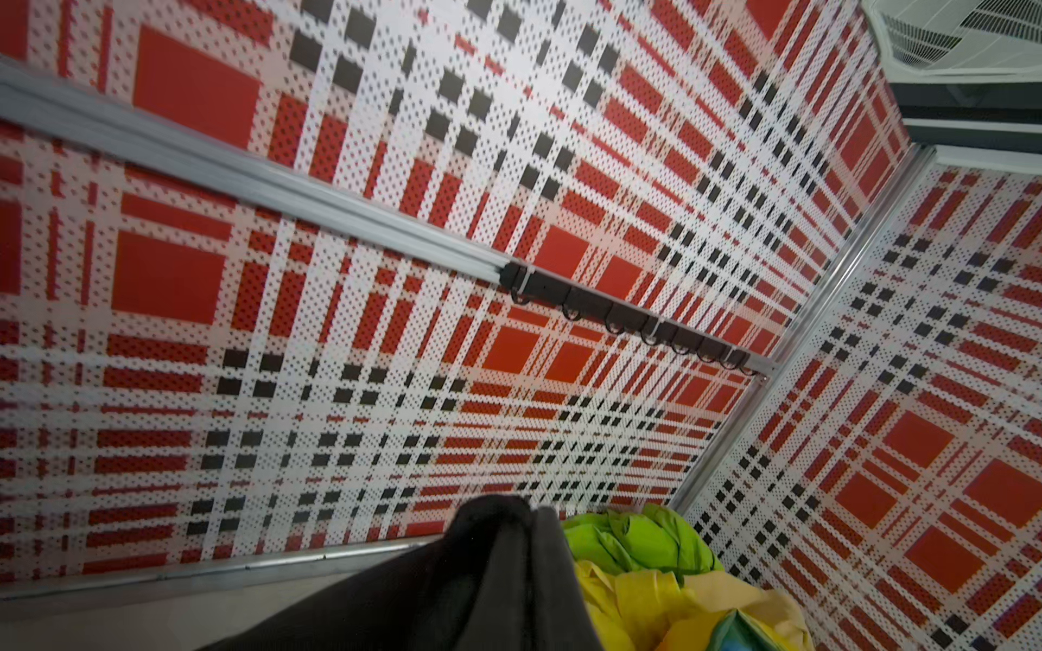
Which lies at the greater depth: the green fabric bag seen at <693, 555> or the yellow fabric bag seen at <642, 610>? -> The green fabric bag.
